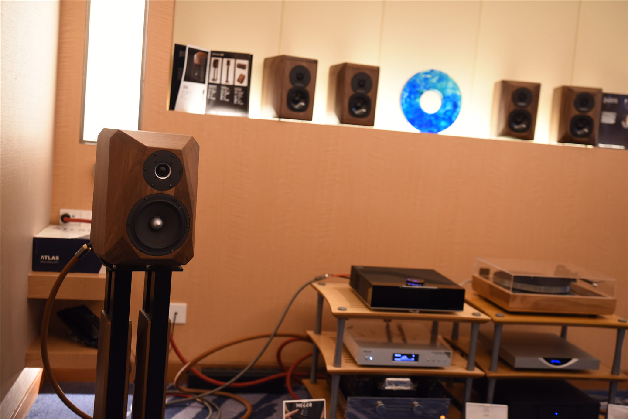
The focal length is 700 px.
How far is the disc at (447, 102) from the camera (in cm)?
322.4
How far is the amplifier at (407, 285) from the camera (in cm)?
270.1
